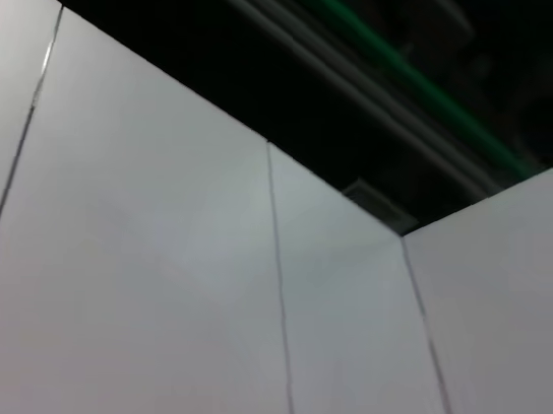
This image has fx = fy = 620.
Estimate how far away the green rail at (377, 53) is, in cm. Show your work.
Actual span: about 10.8 cm
Opposite edges: (371, 61), (388, 42)
Span in pixels = sqrt((388 - 371)^2 + (61 - 42)^2) = 25 px
Distance from the camera = focal length * actual span / span in pixels = 620 * 10.8 / 25 = 267.8 cm
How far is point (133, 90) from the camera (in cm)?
82.5
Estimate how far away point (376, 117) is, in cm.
256.6
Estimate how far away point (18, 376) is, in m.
0.501
